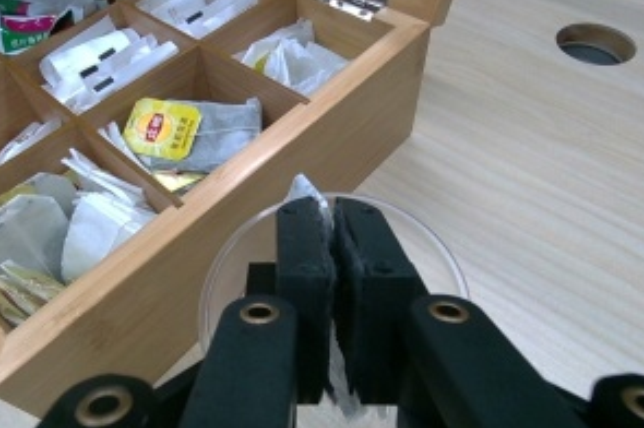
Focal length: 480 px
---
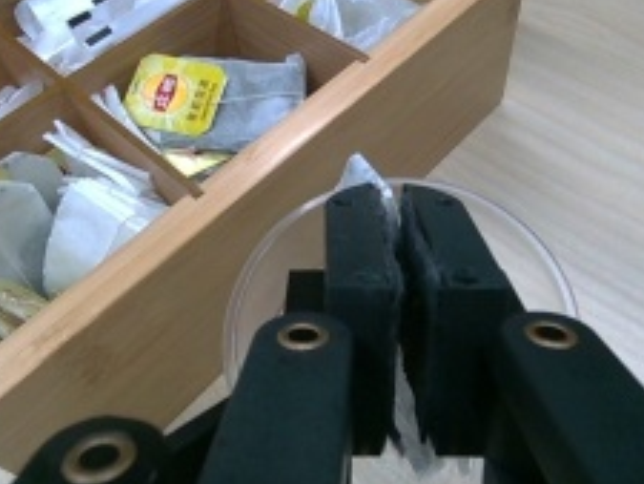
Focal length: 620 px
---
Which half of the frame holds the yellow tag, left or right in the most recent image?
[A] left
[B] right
[A] left
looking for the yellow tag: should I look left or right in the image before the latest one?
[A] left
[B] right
[A] left
